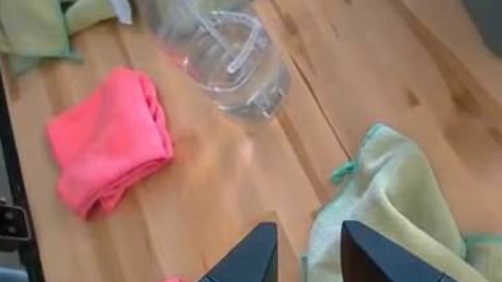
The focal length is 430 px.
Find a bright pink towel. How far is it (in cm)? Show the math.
Location: (110, 136)
Opposite edges: (58, 184), (157, 103)
Size in pixels = sqrt((157 - 58)^2 + (184 - 103)^2) = 128 px
Real size ≈ 14.6 cm
Distance from the camera = focal length * real size / size in pixels = 430 * 14.6 / 128 = 49.0 cm
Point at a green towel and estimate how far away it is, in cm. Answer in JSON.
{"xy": [19, 15], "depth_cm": 54.4}
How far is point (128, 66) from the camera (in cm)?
53.8
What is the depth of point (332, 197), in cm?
42.0
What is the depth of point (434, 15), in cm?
44.1
